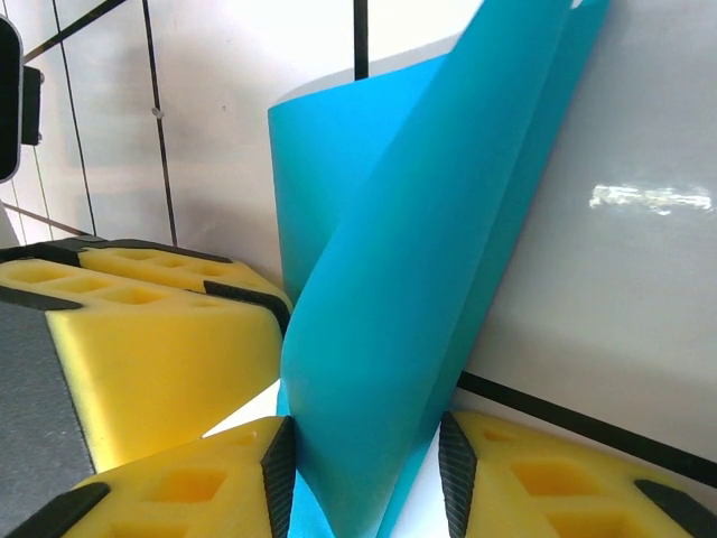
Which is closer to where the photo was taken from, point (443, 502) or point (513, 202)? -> point (513, 202)
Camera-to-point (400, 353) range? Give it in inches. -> approx. 3.0in
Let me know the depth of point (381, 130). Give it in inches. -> approx. 3.2in
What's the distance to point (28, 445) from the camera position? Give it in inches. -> approx. 3.1in
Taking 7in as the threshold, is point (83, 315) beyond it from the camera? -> no
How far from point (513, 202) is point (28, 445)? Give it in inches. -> approx. 3.7in
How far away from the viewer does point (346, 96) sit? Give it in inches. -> approx. 3.4in
